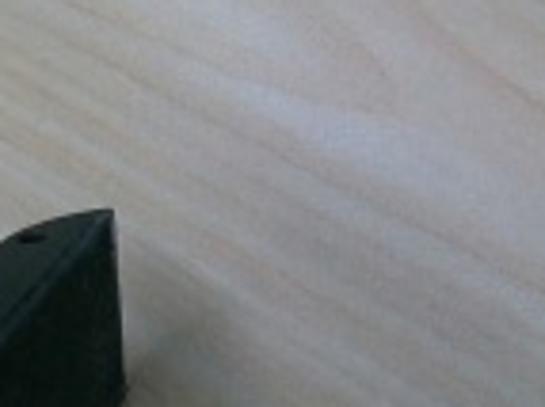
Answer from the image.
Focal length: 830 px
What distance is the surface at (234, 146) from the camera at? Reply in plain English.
From where the picture was taken, the surface at (234, 146) is about 12.1 cm away.
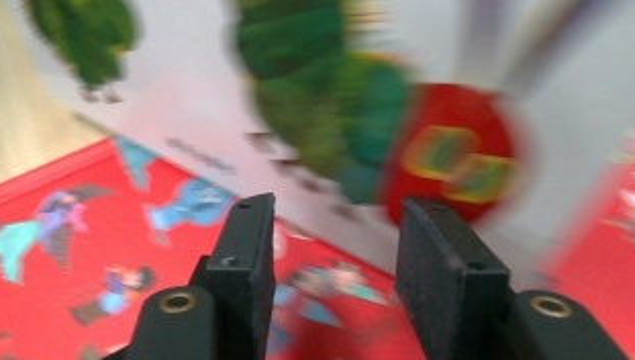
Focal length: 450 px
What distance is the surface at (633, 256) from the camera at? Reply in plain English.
From where the picture was taken, the surface at (633, 256) is about 12.9 cm away.
